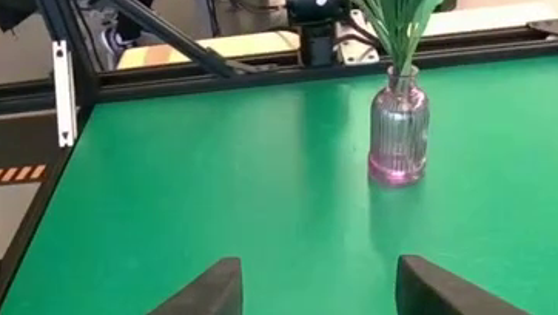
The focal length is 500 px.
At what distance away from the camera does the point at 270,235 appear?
20.74 inches

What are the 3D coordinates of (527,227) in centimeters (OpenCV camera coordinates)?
(24.8, 7.1, 50.0)

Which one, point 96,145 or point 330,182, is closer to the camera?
point 330,182

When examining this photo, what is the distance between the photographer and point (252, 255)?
0.505 m

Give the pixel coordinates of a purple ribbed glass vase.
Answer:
(398,135)

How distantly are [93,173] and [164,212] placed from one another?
13.8 centimetres

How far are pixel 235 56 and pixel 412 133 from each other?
0.407 metres

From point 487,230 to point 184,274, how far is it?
0.308m

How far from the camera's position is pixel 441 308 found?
83 millimetres

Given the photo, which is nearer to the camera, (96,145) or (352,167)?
(352,167)

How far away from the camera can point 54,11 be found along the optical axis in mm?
697

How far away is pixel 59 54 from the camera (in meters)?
0.726

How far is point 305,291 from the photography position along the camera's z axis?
46.3 centimetres

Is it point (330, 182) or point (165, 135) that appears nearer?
point (330, 182)

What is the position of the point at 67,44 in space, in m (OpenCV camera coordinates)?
(-0.306, -0.162, 0.726)

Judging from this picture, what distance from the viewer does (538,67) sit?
0.739m

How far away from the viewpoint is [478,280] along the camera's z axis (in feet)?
1.490

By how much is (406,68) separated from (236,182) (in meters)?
0.241
